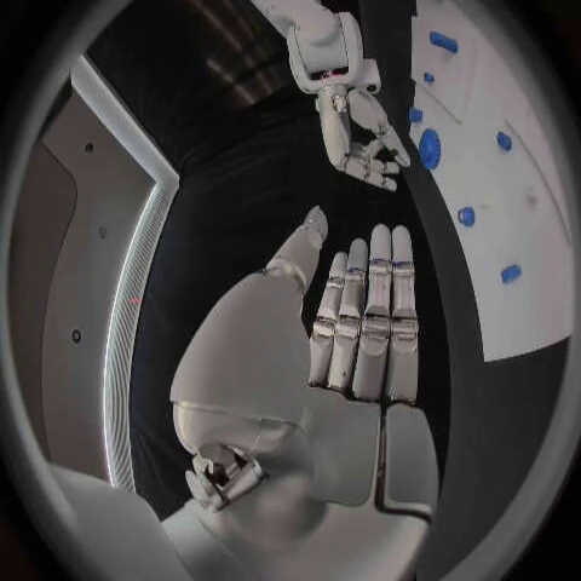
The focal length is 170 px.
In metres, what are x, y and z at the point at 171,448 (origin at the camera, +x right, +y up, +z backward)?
(-0.685, -0.714, -0.607)

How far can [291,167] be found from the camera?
2.956 feet

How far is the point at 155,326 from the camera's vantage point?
0.92 metres

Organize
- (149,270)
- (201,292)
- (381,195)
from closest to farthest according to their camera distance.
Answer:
(381,195) < (201,292) < (149,270)

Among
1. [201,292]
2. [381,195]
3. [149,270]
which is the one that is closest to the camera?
[381,195]

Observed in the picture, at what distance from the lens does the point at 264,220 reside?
836mm

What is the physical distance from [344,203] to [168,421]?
1.38 m

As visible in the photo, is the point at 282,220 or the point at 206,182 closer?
the point at 282,220

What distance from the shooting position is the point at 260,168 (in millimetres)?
990

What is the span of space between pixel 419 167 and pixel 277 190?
0.75 m

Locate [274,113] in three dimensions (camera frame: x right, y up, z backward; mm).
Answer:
(-156, 1207, -1083)

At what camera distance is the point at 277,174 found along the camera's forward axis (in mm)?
917

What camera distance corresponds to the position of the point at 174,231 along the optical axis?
1.15m

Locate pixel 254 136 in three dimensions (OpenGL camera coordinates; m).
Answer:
(-0.327, 1.074, -1.169)

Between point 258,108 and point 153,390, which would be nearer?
point 153,390

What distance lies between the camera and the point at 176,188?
133.5 cm

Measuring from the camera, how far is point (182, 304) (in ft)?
2.89

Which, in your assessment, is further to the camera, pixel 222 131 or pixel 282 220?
pixel 222 131

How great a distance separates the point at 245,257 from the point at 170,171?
136.6 cm

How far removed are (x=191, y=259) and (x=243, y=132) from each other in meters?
1.04

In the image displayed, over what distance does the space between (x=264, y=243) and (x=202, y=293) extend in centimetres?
41.7

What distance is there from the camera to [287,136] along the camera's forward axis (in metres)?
1.02

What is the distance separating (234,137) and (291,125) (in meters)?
0.57
